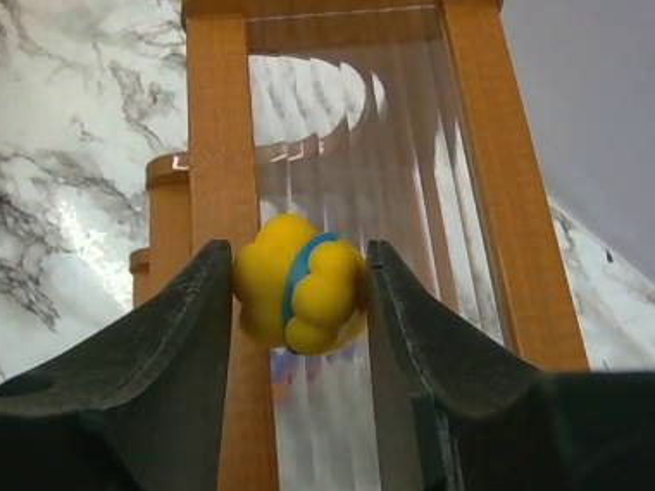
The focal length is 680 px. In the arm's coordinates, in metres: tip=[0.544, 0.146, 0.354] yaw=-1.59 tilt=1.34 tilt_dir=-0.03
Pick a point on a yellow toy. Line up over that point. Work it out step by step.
Yellow toy: pixel (299, 279)
Where the gripper would land: (301, 256)
Offset right in the picture ≈ 0.000 m
Offset up in the picture ≈ -0.009 m
Picture right, in the arm's axes = (cos(yaw), sin(yaw)) = (cos(-1.59), sin(-1.59)) = (-0.019, -1.000)
Picture up, in the arm's axes = (-sin(yaw), cos(yaw)) = (1.000, -0.019)
Move = offset right × picture right + offset up × picture up = 0.000 × (-0.019, -1.000) + (-0.009) × (1.000, -0.019) = (-0.009, 0.000) m
Goal = tip + move = (0.544, 0.146) + (-0.009, 0.000) = (0.535, 0.146) m
Distance to move = √((-0.009)² + 0.000²) = 0.009 m
Lined up to begin with (within 0.02 m)? 0.009 < 0.02, so yes
